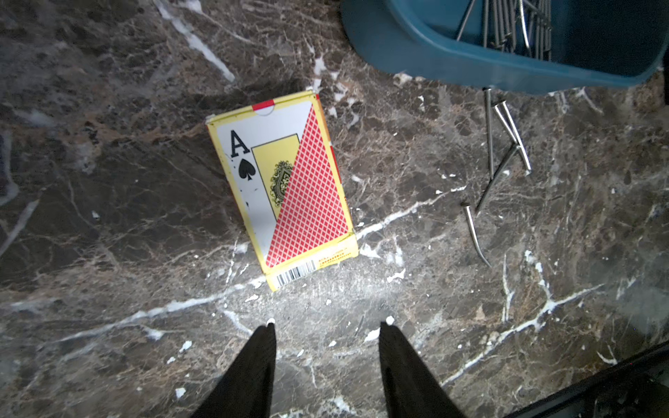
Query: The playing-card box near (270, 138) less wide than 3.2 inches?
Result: Yep
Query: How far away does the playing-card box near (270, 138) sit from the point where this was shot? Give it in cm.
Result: About 14 centimetres.
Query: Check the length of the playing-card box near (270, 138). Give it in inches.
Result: 4 inches or so.
